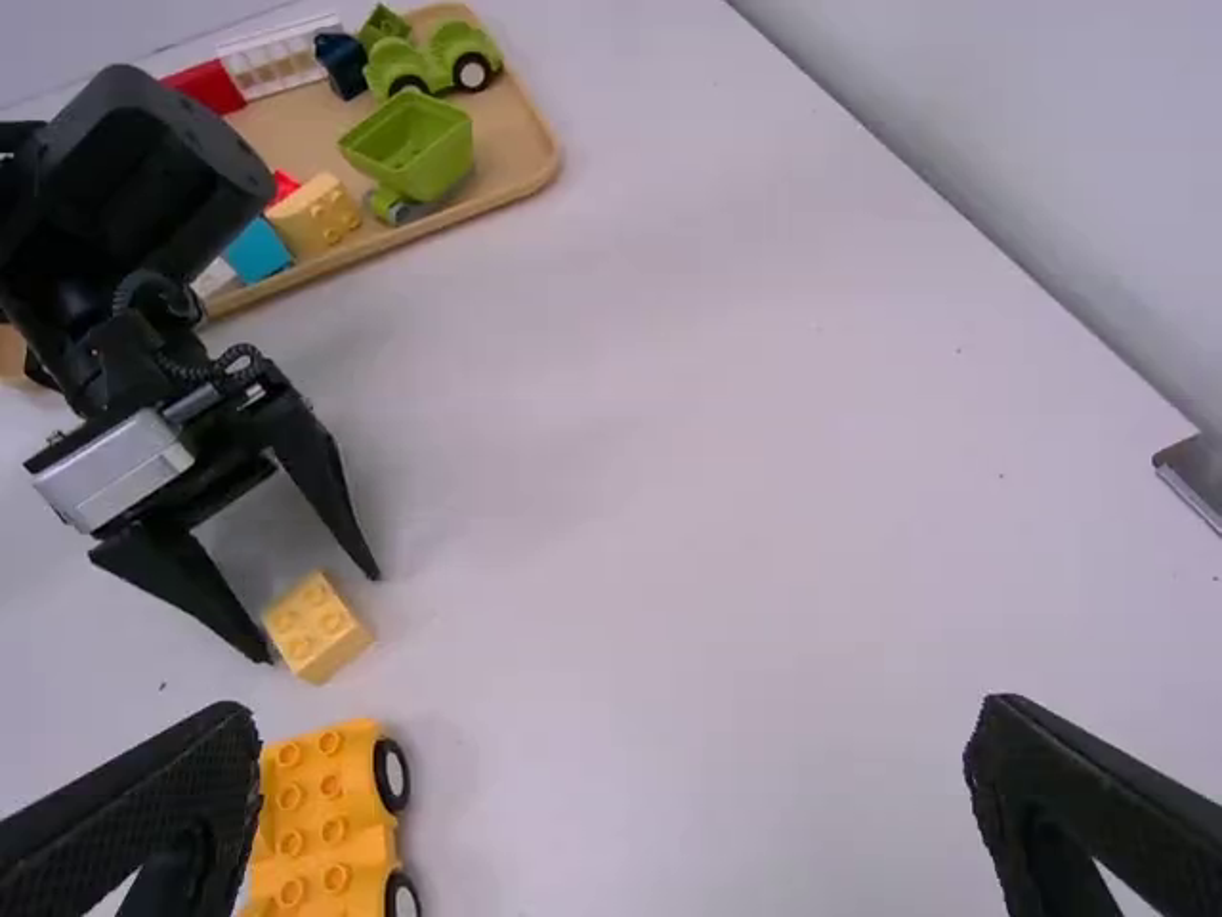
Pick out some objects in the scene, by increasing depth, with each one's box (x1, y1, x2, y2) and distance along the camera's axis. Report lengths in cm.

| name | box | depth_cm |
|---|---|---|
| yellow toy car | [242, 718, 422, 917] | 26.7 |
| yellow toy block | [263, 571, 372, 684] | 31.7 |
| yellow toy block | [263, 172, 361, 260] | 45.9 |
| green toy cart | [338, 92, 474, 225] | 48.4 |
| green toy tractor | [357, 4, 504, 99] | 52.9 |
| blue toy block | [315, 32, 369, 101] | 54.8 |
| wooden tray | [206, 4, 559, 317] | 55.9 |

